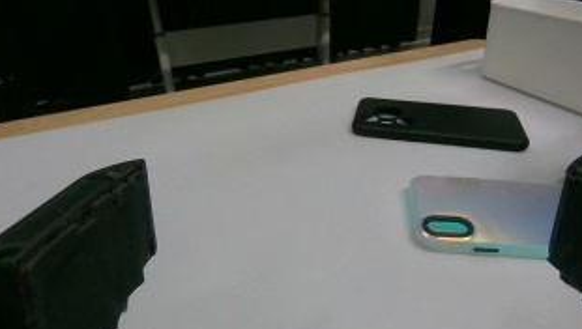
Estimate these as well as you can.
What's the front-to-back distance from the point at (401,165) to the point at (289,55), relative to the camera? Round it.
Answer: 75in
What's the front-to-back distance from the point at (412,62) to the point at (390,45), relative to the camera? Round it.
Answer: 82in
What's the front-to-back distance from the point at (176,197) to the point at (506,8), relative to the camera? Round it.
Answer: 5in
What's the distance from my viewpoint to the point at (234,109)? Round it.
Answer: 18in
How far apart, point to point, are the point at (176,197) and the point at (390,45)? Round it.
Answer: 102in
